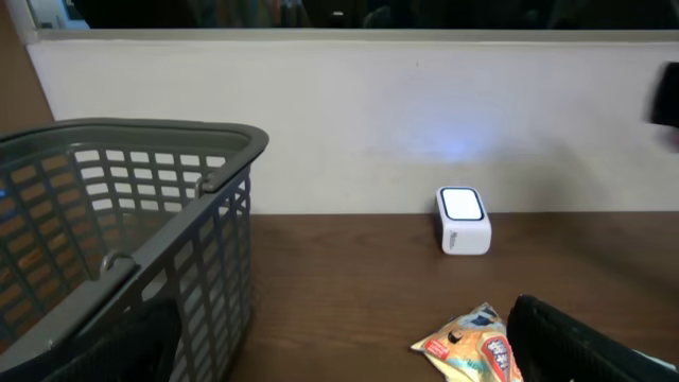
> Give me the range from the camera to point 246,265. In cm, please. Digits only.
40.4
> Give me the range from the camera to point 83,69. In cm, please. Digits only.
61.5
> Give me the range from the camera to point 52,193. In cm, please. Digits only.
40.9
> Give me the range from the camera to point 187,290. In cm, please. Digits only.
26.5
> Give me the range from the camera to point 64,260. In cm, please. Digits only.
42.8
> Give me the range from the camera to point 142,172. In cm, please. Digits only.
46.1
